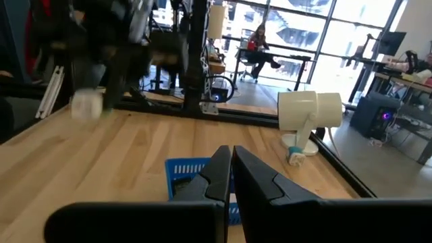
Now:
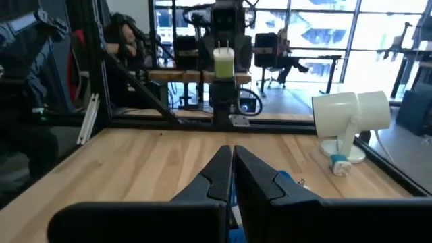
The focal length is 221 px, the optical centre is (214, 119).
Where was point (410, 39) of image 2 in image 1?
[370, 50]
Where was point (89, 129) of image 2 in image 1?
[51, 104]
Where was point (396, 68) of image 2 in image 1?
[356, 76]
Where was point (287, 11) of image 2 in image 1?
[266, 7]
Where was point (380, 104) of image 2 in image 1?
[335, 105]
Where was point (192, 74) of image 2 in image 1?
[165, 58]
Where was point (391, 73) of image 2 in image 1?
[351, 79]
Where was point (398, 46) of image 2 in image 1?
[360, 55]
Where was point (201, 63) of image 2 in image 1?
[176, 47]
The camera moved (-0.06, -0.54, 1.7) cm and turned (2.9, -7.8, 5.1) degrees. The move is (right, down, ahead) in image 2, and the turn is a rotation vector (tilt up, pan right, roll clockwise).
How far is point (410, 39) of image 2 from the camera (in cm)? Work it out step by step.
Match in image 1: (370, 50)
Lens distortion: small
Without the rotation = (370, 50) rotated by (-2.9, 7.8, -5.1) degrees = (410, 39)
Parallax in x = 410 - 410 = 0 px, too small to triangulate
Estimated depth: about 313.1 cm
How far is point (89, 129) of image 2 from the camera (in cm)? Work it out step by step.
Match in image 1: (51, 104)
Lens distortion: small
Without the rotation = (51, 104) rotated by (-2.9, 7.8, -5.1) degrees = (93, 128)
Parallax in x = 93 - 89 = 4 px, too small to triangulate
Estimated depth: about 60.0 cm
